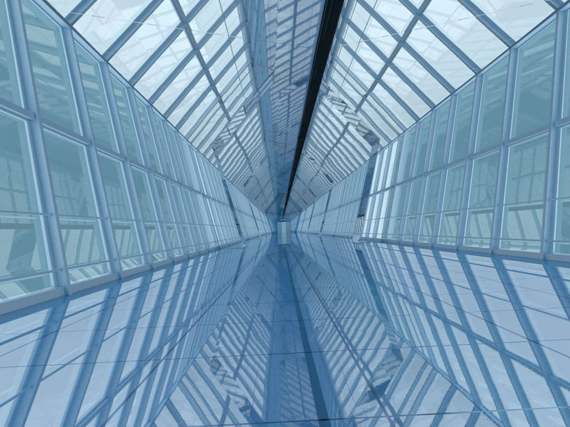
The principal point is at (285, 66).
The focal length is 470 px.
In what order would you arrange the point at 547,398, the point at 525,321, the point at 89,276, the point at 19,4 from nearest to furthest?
the point at 547,398 → the point at 525,321 → the point at 19,4 → the point at 89,276

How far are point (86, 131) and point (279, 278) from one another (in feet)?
14.0

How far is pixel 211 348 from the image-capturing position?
2.74 metres

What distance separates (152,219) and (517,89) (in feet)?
90.8

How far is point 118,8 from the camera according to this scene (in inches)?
307

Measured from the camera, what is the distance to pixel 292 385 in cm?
202

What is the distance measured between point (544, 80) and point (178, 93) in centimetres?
3313

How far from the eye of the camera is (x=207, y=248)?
17.0 m

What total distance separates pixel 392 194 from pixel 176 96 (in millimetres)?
26855

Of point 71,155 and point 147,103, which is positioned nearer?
point 147,103

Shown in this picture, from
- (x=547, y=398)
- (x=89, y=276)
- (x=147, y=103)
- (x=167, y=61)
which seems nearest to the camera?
(x=547, y=398)

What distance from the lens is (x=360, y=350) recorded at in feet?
8.35

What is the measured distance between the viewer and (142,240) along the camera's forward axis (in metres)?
9.60

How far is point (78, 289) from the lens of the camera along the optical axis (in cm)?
601

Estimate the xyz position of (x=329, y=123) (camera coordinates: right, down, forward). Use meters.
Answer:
(1.40, 1.77, 14.68)

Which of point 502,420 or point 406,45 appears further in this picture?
point 406,45

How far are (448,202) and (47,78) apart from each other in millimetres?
29124

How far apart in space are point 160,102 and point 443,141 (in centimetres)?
2442

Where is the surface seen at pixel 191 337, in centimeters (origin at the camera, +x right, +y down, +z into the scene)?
(-60, 175, 304)

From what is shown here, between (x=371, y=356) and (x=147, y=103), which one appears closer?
(x=371, y=356)

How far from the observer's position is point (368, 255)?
35.2ft

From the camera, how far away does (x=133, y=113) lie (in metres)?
12.5

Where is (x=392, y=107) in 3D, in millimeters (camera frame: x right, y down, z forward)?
(3327, 1244, 14557)
